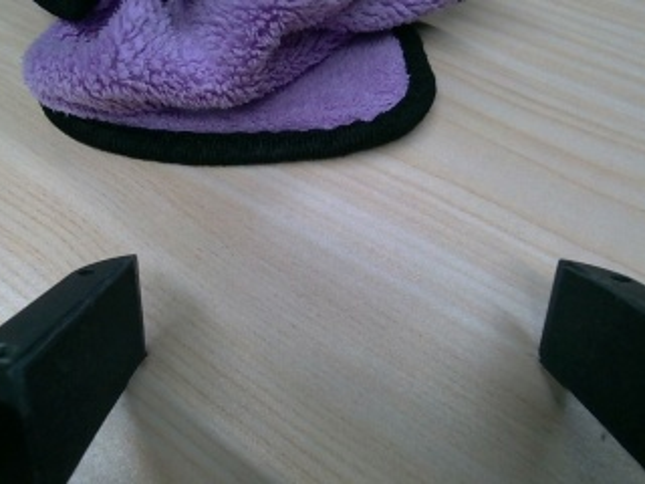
- the point at (347,347) depth value: 3.9 in.
- the point at (369,446) depth value: 3.5 in.
- the point at (315,148) depth value: 4.8 in.
- the point at (105,150) depth value: 4.8 in.
- the point at (67,79) depth value: 4.6 in.
